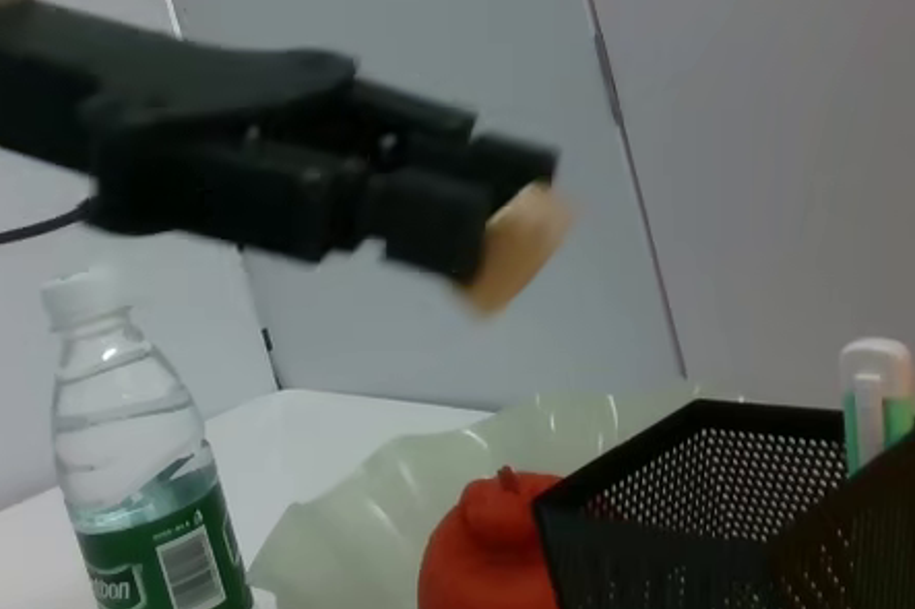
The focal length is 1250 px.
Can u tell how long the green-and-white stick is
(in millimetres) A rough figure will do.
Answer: Roughly 27 mm
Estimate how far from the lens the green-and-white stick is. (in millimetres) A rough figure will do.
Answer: Roughly 302 mm
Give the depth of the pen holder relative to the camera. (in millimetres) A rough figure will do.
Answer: Roughly 267 mm
